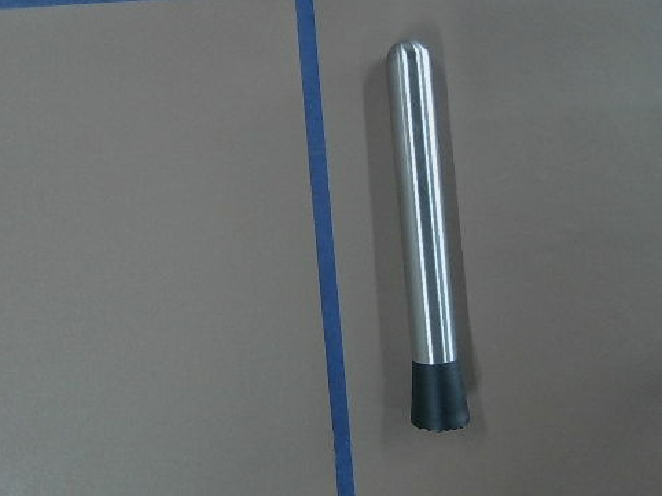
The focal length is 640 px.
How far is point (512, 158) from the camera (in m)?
0.363
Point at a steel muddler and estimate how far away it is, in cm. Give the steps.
Pixel: (427, 239)
Edges: (414, 42), (441, 430)
Size in the image = √((441 − 414)² + (430 − 42)²) = 389 px
True size ≈ 20.7 cm
Distance = focal length × true size ÷ size in the image = 640 × 20.7 ÷ 389 = 34.1 cm
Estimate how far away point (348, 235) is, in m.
0.355
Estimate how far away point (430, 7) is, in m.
0.355
